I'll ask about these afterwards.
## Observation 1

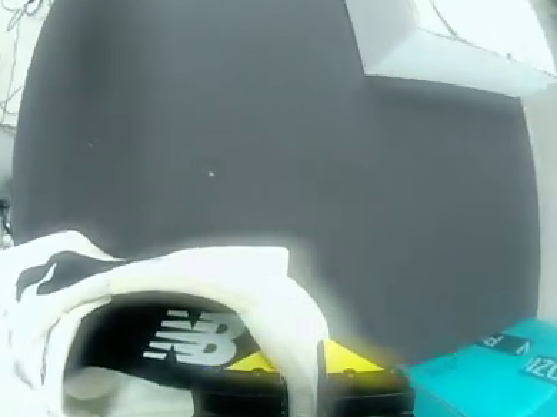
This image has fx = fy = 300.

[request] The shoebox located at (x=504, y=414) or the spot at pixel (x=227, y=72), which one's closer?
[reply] The shoebox located at (x=504, y=414)
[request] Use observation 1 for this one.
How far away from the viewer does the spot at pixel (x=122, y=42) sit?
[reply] Approximately 26.1 centimetres
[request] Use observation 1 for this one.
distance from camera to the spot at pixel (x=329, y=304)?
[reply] Approximately 28.1 centimetres
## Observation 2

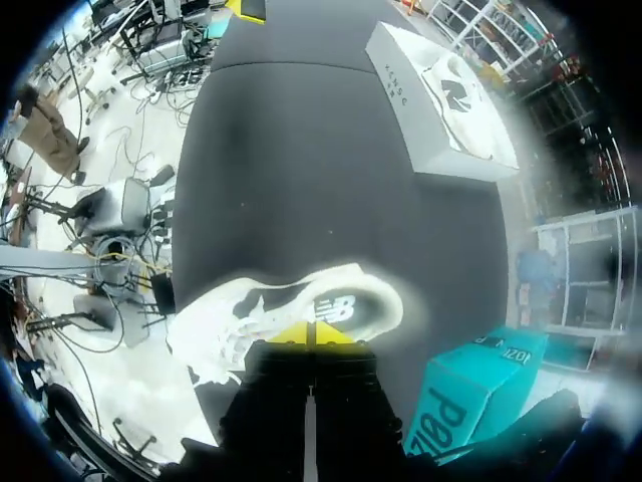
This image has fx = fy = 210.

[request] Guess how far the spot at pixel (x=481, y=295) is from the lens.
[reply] Approximately 34.0 centimetres
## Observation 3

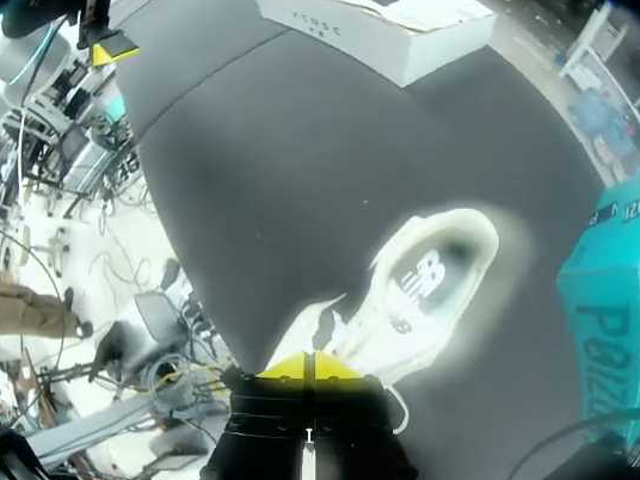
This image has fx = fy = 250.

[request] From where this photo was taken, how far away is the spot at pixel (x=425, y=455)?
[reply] Approximately 21.5 centimetres
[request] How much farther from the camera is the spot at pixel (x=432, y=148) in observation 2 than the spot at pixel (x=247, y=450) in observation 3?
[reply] 22.2 centimetres
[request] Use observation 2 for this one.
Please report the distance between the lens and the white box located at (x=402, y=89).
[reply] Approximately 29.6 centimetres
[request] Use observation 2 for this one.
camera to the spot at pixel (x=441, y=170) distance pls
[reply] Approximately 32.4 centimetres
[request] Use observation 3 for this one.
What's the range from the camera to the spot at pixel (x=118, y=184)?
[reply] Approximately 126.0 centimetres
